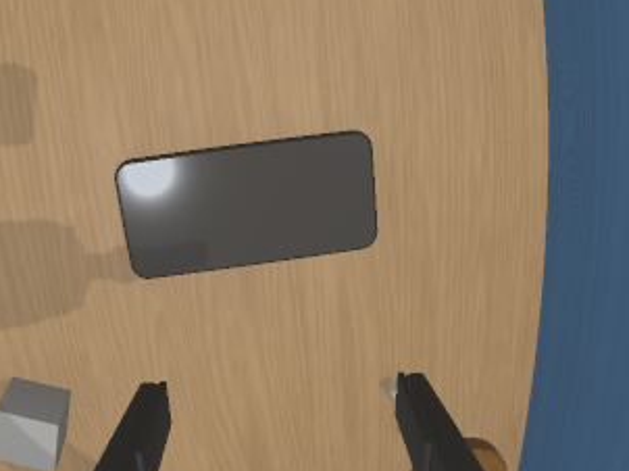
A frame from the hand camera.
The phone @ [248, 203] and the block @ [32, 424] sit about 205 millimetres from each other.
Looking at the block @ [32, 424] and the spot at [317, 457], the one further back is the spot at [317, 457].
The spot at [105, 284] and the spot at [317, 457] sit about 213 millimetres from each other.
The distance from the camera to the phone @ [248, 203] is 349 millimetres.
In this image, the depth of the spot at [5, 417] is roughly 326 millimetres.
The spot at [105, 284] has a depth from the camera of 357 millimetres.
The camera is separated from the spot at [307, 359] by 400 millimetres.
